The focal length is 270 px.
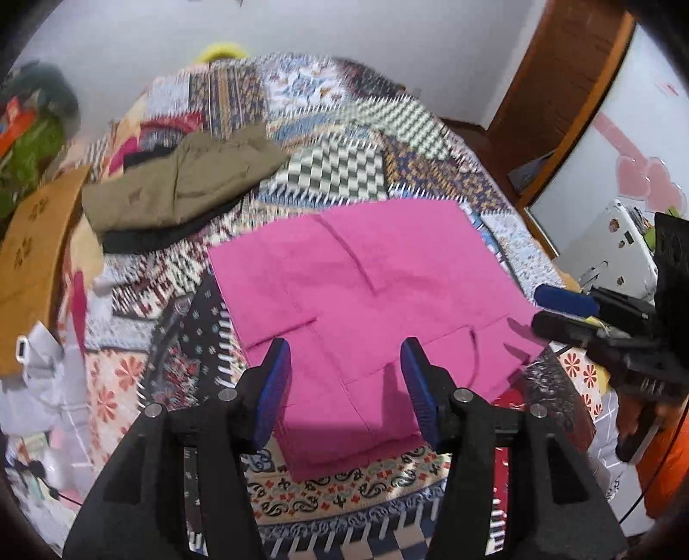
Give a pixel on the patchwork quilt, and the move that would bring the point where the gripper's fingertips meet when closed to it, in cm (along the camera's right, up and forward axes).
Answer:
[336,168], offset (-1.3, 18.0, 20.0)

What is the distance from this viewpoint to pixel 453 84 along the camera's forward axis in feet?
4.908

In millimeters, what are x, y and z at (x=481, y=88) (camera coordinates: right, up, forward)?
(1127, 1578, 1566)

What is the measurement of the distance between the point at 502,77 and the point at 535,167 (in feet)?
3.303

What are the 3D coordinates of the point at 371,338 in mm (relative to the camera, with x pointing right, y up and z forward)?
(17, -39, 166)

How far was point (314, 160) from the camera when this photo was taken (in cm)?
30.6

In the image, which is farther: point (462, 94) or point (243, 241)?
point (462, 94)

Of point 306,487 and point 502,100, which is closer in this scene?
point 306,487

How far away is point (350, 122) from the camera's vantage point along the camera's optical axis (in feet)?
1.238

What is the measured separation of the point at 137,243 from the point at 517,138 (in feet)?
7.868

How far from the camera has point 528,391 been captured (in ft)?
0.531

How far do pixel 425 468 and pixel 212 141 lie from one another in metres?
0.523

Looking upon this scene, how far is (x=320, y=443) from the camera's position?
4.75 inches

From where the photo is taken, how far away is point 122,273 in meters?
0.256

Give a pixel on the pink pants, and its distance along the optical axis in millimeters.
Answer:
[365,293], 191 millimeters

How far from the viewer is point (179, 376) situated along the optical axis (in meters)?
0.172

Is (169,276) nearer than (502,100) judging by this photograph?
Yes

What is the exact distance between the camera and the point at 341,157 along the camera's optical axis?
0.339 m

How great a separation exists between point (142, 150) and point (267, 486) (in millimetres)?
573
